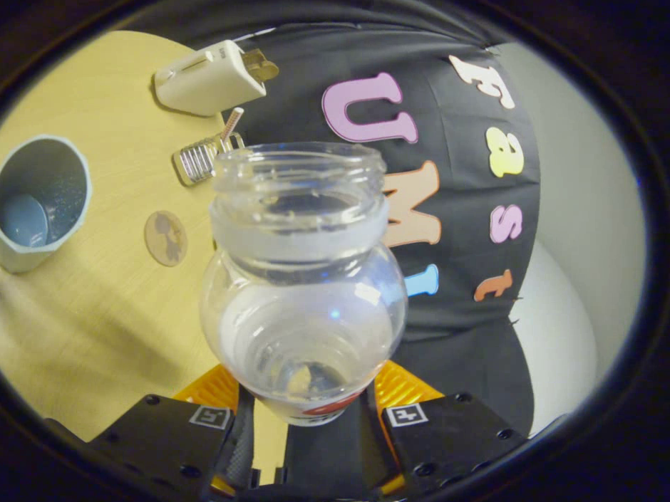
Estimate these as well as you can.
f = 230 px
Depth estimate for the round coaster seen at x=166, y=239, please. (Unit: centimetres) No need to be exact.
27cm from the camera.
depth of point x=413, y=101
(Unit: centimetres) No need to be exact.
64cm.
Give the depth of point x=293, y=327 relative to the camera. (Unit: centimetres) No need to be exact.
Somewhere near 6cm.
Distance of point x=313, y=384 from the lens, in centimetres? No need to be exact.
6cm, roughly.
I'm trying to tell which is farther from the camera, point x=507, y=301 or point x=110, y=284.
It would be point x=507, y=301.
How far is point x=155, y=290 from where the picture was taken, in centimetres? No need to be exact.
Roughly 22cm from the viewpoint.
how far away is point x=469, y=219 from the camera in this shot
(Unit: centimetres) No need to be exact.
Maybe 84cm.
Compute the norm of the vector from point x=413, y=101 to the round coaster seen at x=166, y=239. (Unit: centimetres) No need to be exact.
Looks like 88cm.
